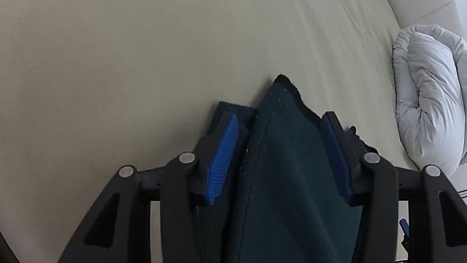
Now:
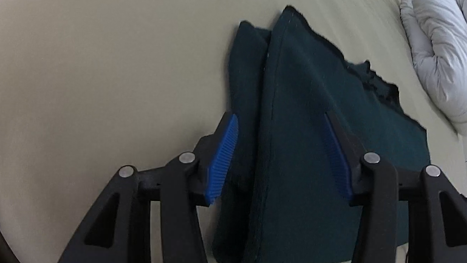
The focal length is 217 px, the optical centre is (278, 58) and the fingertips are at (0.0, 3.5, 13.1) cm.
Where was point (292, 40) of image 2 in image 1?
[278, 126]
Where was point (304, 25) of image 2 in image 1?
[297, 101]
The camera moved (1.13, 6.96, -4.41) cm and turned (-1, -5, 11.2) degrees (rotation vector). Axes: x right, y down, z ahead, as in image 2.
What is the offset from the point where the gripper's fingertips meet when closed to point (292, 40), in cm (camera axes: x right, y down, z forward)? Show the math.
Same point in image 1: (278, 126)
Lens distortion: small
Without the rotation = (278, 126) rotated by (1, 5, -11.2) degrees = (310, 119)
Shift in y = 119 - 40 = 79 px
Pixels from centre = 119 - 58 = 61 px
Depth = (focal length * move down - pixels from centre * move ahead) / shift = (217 * 6.96 - 61 * (-4.41)) / 79 = (1510.32 - (-269.01)) / 79 = 1779.33 / 79 = 22.5 cm
Right of the camera = (x - centre x) * depth / focal length = (292 - 278) * 22.5 / 217 = 1.5 cm
Down from the camera = (y - centre y) * depth / focal length = (40 - 58) * 22.5 / 217 = -1.9 cm
Offset = (right, down, depth) - fingertips = (1.5, -1.9, 22.5) - (0.0, 3.5, 13.1) = (1.5, -5.4, 9.4) cm
Would the fingertips close on that exact spot? no
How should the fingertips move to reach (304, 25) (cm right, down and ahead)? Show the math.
Same point in image 1: (297, 101)
Lens distortion: small
Without the rotation = (297, 101) rotated by (1, 5, -11.2) degrees = (324, 91)
Shift in y = 91 - 25 = 66 px
Pixels from centre = 91 - 58 = 33 px
Depth = (focal length * move down - pixels from centre * move ahead) / shift = (217 * 6.96 - 33 * (-4.41)) / 66 = (1510.32 - (-145.53)) / 66 = 1655.85 / 66 = 25.1 cm
Right of the camera = (x - centre x) * depth / focal length = (304 - 278) * 25.1 / 217 = 3.0 cm
Down from the camera = (y - centre y) * depth / focal length = (25 - 58) * 25.1 / 217 = -3.8 cm
Offset = (right, down, depth) - fingertips = (3.0, -3.8, 25.1) - (0.0, 3.5, 13.1) = (3.0, -7.3, 12.0) cm
Would the fingertips close on that exact spot? no
